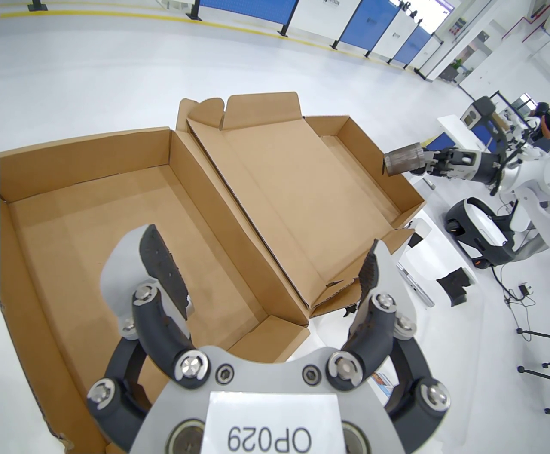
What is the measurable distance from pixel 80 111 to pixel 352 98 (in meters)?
3.068

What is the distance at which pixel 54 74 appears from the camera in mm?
1099

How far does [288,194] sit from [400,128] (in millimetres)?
3622

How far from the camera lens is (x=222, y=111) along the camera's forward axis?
0.330 metres

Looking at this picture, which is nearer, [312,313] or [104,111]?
[312,313]

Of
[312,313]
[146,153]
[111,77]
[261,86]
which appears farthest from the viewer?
[261,86]

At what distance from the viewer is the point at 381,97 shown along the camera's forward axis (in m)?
3.347

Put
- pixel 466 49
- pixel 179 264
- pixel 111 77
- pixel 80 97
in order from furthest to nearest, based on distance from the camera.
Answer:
pixel 466 49, pixel 111 77, pixel 80 97, pixel 179 264

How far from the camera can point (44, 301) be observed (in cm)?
19.0

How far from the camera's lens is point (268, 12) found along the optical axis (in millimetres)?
2523

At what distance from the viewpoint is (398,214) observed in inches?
21.68

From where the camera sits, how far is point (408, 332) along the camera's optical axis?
7.8 cm

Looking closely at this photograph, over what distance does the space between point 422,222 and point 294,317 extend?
1.070 feet

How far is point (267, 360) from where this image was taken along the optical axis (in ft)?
0.648

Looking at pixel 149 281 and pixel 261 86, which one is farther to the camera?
pixel 261 86

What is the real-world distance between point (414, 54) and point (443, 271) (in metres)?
7.258

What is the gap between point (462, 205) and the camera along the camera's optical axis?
197.4 cm

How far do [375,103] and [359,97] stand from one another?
0.356m

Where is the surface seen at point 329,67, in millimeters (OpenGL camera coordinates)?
(927, 2472, -2995)

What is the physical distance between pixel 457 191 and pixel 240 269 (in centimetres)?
372.3

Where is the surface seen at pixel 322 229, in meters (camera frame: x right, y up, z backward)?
(0.087, 0.002, -0.329)

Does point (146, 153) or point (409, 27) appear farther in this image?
point (409, 27)

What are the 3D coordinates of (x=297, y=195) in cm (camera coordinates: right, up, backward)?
(4.9, 5.9, -34.2)
